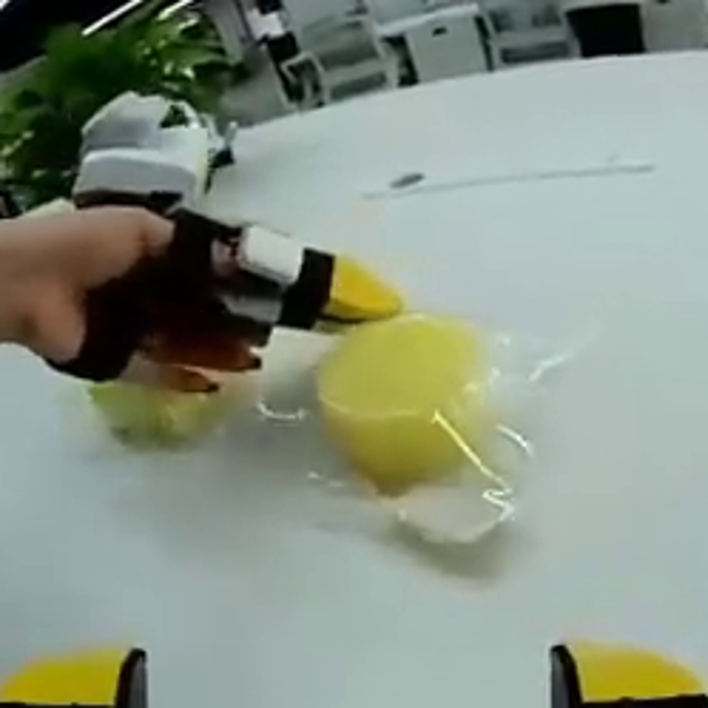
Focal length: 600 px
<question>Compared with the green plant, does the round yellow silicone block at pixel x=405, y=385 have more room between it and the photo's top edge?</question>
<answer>yes</answer>
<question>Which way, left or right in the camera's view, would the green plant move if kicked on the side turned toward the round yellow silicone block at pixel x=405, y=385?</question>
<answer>left</answer>
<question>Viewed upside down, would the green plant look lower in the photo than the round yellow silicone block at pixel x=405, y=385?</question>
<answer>yes</answer>
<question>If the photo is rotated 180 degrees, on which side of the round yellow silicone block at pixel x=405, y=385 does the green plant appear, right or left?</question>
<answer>right</answer>
